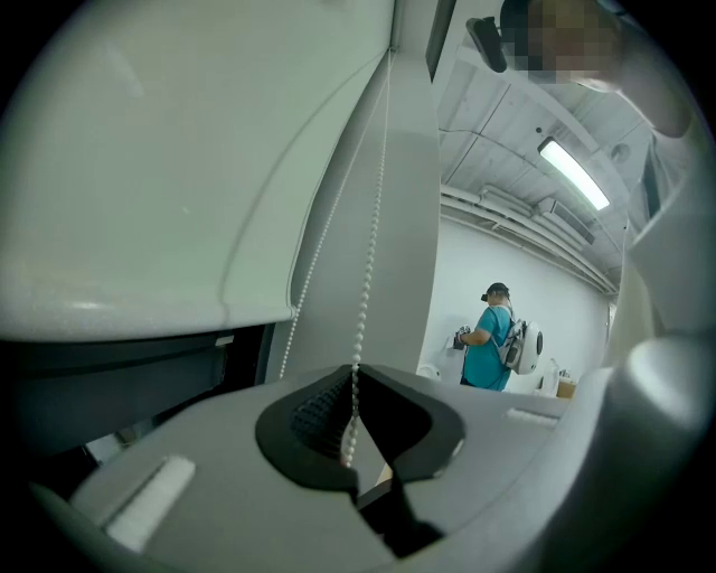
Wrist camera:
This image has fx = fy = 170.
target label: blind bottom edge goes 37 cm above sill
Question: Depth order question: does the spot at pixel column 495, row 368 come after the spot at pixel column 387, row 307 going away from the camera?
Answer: Yes

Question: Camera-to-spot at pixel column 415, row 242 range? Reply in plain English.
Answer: Its depth is about 25.9 cm.

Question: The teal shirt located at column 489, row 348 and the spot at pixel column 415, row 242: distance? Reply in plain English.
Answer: Roughly 141.4 cm in a straight line.

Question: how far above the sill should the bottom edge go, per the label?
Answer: The label says 37 cm above the sill.

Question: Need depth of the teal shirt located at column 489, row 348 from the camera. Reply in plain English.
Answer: Roughly 109.7 cm.

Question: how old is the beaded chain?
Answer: can't tell from a photo

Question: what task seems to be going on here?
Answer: Looks like the gripper is being used to work the beaded cord of a roller blind.

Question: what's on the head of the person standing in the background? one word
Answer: cap

